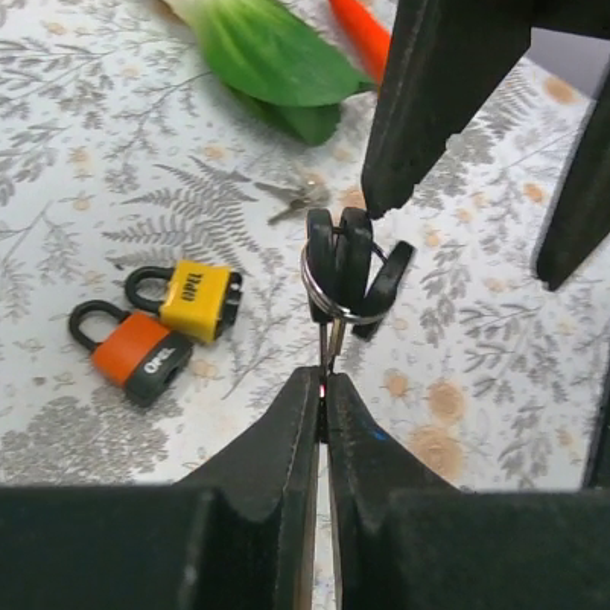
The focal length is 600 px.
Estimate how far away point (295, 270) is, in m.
0.429
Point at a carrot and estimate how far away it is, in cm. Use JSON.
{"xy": [373, 40], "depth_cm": 53.5}
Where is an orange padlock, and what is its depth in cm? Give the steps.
Pixel: (143, 355)
Edges: (85, 302), (173, 381)
Size in the image = √((173 - 85)² + (381 - 302)²) = 118 px
True size ≈ 7.3 cm
Distance = focal length · true size / size in the image = 600 · 7.3 / 118 = 37.1 cm
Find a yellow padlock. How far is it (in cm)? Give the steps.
Pixel: (204, 294)
Edges: (135, 270), (236, 314)
Size in the image = √((236 - 135)² + (314 - 270)²) = 110 px
True size ≈ 6.9 cm
Distance = focal length · true size / size in the image = 600 · 6.9 / 110 = 37.6 cm
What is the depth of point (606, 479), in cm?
43.0
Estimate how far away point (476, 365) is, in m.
0.441
